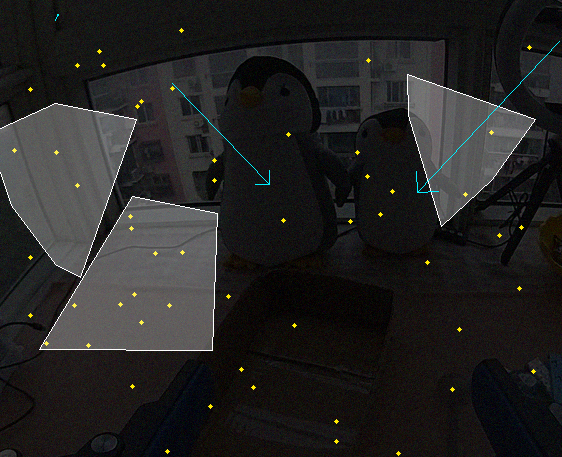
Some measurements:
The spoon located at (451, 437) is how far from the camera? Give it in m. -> The spoon located at (451, 437) sits about 0.306 m away.
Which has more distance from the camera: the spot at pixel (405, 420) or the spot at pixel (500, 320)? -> The spot at pixel (500, 320) lies farther out.
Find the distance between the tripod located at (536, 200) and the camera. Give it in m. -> 0.474 m.
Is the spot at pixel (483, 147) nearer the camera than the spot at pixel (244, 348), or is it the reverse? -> It's the spot at pixel (244, 348).
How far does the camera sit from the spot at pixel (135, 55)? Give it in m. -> Roughly 0.566 m from the viewpoint.
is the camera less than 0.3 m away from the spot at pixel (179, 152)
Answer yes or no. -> no
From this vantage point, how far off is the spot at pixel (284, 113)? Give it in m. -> It's 0.494 m away.
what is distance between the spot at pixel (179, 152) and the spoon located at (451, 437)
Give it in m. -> roughly 0.637 m
